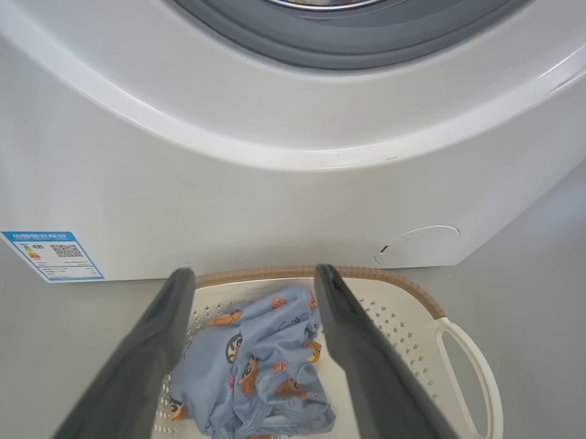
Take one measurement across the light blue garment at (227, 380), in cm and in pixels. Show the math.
True size ≈ 12.2 cm
Endpoints: (171, 396), (307, 359)
Apparent size = √((307 - 171)² + (396 - 359)²) = 141 px
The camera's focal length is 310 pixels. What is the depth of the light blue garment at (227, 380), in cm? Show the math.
Distance = focal length × true size / apparent size = 310 × 12.2 / 141 = 26.8 cm
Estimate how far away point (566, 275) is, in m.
0.483
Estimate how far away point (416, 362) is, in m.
0.299
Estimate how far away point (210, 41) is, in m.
0.177
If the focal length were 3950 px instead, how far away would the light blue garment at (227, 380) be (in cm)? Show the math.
Distance = focal length × true size / apparent size = 3950 × 12.2 / 141 = 341.8 cm
